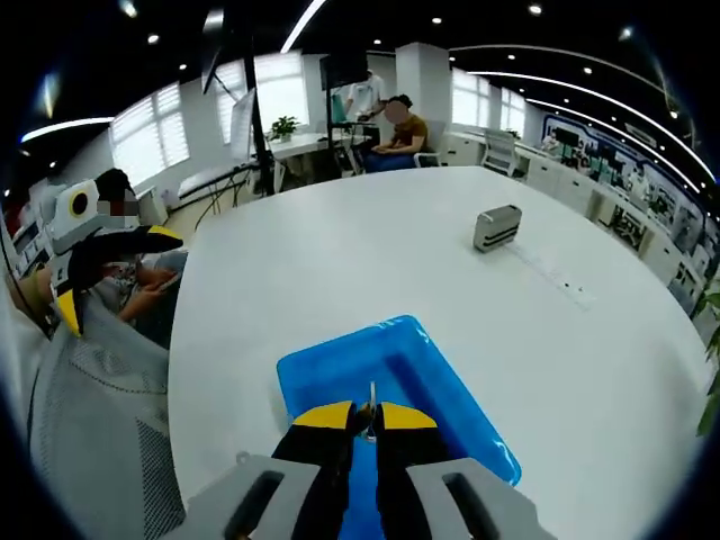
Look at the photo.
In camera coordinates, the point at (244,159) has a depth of 22.7 inches.
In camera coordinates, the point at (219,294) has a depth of 12.3 inches.
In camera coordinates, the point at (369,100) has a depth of 74.5 inches.
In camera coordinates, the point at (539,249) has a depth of 14.8 inches.
